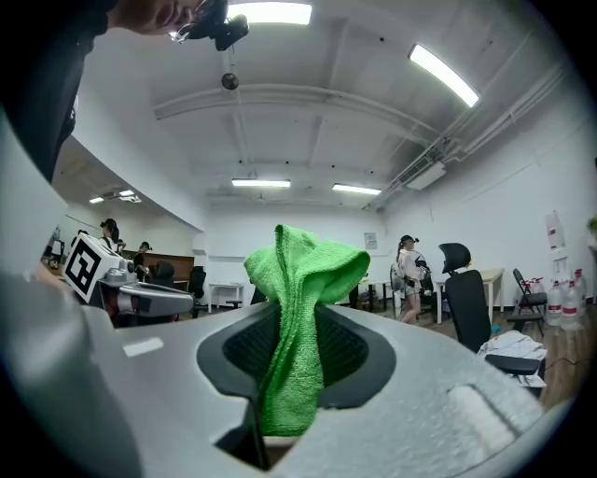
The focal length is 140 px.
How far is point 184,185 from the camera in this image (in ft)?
8.162

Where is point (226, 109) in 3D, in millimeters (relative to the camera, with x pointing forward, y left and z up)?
(1641, 1131, 1936)

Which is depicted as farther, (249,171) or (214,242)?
(214,242)

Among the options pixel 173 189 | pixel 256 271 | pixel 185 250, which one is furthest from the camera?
pixel 185 250

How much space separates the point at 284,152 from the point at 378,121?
1845mm

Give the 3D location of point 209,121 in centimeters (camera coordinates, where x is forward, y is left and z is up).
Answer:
(178.9, 151.5, 189.7)

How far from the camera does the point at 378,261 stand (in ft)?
13.238

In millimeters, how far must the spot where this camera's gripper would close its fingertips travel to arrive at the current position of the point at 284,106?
2484

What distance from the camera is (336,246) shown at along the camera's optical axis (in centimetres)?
11.1

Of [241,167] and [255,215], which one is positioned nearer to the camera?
[241,167]

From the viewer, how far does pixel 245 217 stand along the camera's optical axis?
3.897 m

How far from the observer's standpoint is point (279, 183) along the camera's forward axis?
268.3 cm

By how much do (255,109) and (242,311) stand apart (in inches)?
100.18

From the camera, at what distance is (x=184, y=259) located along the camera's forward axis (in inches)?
131.40

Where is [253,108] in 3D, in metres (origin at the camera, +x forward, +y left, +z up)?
(1.640, 0.670, 1.850)

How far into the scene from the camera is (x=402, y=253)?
1.731m

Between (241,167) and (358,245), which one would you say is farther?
(358,245)

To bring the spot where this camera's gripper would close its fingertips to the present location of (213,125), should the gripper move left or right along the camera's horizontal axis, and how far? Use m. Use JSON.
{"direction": "left", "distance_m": 1.475}

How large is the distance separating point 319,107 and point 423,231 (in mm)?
3613

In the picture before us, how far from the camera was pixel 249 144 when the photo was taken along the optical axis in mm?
2321

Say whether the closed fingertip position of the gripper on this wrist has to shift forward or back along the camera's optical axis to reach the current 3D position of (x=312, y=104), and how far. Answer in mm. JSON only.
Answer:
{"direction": "forward", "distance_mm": 1530}

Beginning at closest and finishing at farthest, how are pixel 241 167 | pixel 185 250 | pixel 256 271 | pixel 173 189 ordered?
pixel 256 271, pixel 173 189, pixel 241 167, pixel 185 250

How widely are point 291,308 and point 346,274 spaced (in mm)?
53

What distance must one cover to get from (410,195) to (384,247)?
1816 millimetres

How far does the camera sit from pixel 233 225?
12.442ft

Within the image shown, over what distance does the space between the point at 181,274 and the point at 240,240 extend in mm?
2003

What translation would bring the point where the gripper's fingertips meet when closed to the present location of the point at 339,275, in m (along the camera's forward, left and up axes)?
(0.003, -0.040, 0.018)
